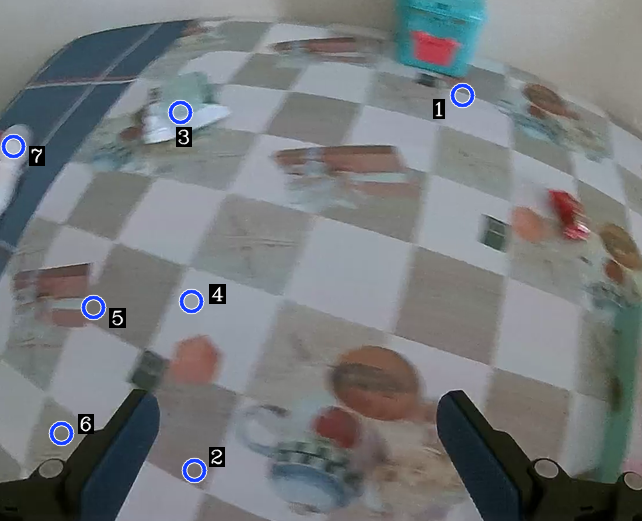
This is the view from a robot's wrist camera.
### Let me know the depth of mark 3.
The distance from the camera to mark 3 is 10.2 inches.

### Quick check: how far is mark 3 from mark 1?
Going straight from mark 3 to mark 1 covers 9.9 inches.

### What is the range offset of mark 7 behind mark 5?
Relative to mark 5, mark 7 is further back by 1.9 inches.

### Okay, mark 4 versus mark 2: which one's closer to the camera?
Of mark 2 and mark 4, the one nearer the lens is mark 2.

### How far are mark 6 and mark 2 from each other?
The estimated distance from mark 2 to mark 6 is 4.0 inches.

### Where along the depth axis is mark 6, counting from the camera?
Mark 6 has a depth from the camera of 6.6 inches.

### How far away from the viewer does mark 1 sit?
The range from the camera to mark 1 is 11.6 inches.

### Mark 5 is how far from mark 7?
The vector from mark 7 to mark 5 has a length of 9.1 inches.

